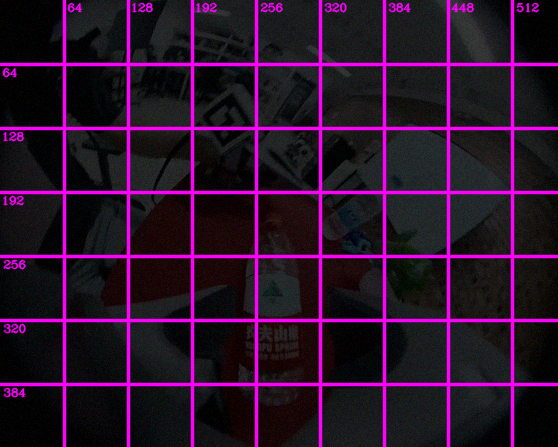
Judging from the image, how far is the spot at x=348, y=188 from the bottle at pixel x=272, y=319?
about 191.9 cm
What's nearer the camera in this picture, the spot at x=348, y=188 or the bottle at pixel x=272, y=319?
the bottle at pixel x=272, y=319
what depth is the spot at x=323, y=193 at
about 187.8 cm
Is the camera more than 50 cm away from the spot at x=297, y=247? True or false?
false
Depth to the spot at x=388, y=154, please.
about 108.2 cm
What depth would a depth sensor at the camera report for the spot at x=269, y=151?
about 21.9 cm
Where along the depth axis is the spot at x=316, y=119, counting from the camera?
about 357.6 cm
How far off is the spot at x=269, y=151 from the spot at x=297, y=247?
about 19.4 cm
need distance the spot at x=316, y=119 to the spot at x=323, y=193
about 345.3 cm
